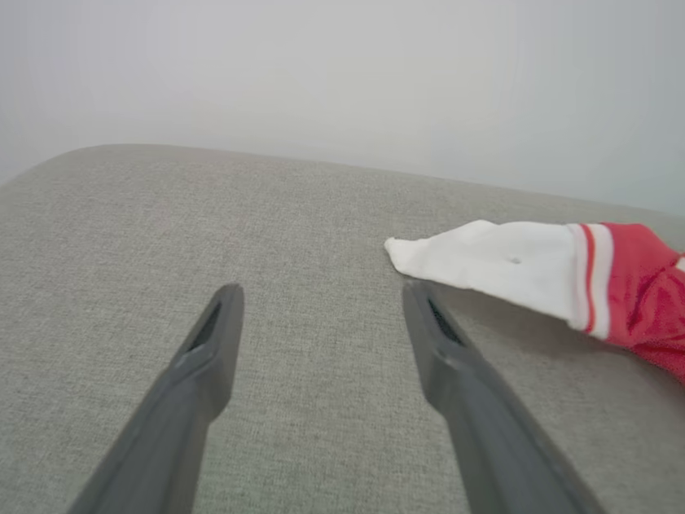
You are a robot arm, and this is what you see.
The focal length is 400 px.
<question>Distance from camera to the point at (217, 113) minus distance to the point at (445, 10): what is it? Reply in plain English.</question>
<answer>The extra depth of the point at (217, 113) over the point at (445, 10) is 107 mm.</answer>
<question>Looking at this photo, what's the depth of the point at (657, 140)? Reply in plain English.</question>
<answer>The distance from the camera to the point at (657, 140) is 533 mm.</answer>
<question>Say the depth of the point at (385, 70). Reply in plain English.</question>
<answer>The photo places the point at (385, 70) at a depth of 504 mm.</answer>
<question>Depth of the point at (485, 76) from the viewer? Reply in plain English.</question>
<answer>The distance between the lens and the point at (485, 76) is 497 mm.</answer>
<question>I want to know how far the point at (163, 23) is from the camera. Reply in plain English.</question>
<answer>From where the picture was taken, the point at (163, 23) is about 491 mm away.</answer>
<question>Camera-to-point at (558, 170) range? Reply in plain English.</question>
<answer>The estimated depth of the point at (558, 170) from the camera is 565 mm.</answer>
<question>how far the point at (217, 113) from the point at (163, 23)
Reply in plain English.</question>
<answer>Taking depth into account, the point at (217, 113) and the point at (163, 23) are 130 mm apart.</answer>
